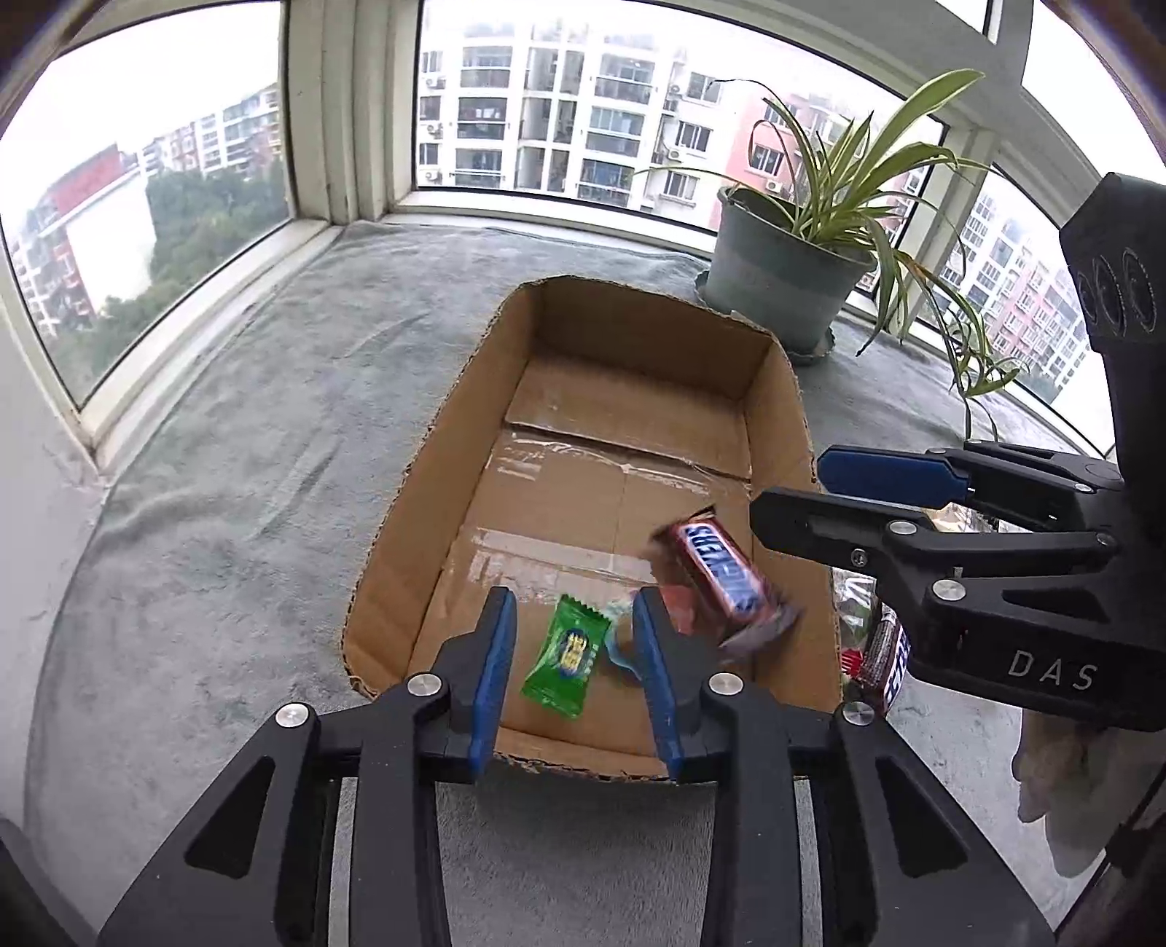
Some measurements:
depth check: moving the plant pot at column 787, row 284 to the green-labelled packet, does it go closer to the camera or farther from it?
Closer.

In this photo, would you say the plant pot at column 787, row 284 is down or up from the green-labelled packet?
Up.

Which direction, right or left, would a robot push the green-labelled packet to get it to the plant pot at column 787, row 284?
Right.

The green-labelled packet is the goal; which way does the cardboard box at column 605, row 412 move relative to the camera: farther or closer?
Closer.

